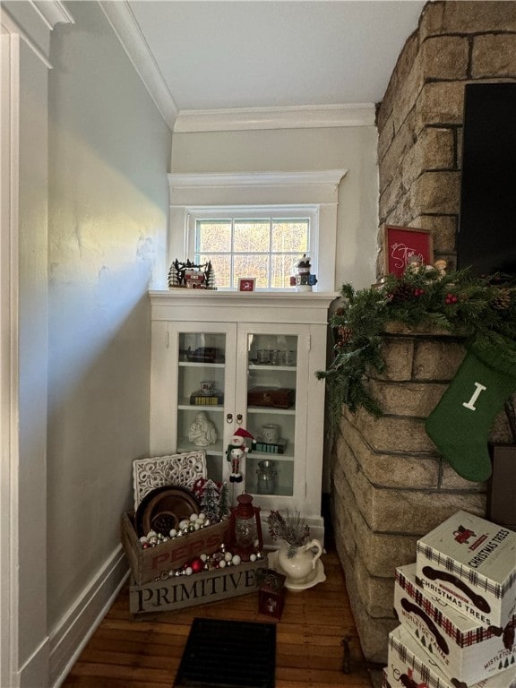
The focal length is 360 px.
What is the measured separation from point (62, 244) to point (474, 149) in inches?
61.5

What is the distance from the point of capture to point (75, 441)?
134 centimetres

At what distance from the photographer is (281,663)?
4.34 ft

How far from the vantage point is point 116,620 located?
1504mm

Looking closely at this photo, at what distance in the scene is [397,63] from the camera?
1.76 metres

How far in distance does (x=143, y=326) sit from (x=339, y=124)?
5.45 ft

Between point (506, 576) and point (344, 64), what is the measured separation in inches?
86.2

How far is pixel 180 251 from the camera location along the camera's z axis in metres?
2.32

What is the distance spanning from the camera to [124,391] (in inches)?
68.5

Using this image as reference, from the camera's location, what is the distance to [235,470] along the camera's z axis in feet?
6.43

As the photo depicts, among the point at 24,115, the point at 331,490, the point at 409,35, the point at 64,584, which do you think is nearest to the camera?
the point at 24,115

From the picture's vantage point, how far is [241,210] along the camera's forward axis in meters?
2.30

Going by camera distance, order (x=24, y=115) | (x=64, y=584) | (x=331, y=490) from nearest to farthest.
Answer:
(x=24, y=115), (x=64, y=584), (x=331, y=490)

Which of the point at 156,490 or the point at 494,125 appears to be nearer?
the point at 494,125

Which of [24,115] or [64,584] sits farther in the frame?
[64,584]

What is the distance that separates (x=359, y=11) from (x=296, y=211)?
0.97 meters

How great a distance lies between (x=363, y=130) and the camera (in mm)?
2156

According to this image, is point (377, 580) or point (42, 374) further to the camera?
point (377, 580)

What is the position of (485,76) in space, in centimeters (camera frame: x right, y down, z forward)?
(90, -106, 143)

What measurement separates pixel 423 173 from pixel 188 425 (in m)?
1.76

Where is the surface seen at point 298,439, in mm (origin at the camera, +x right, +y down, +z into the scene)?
(227, 532, 2002)

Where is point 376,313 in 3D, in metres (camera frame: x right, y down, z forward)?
(0.41, -0.10, 1.24)

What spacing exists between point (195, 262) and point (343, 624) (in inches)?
82.1
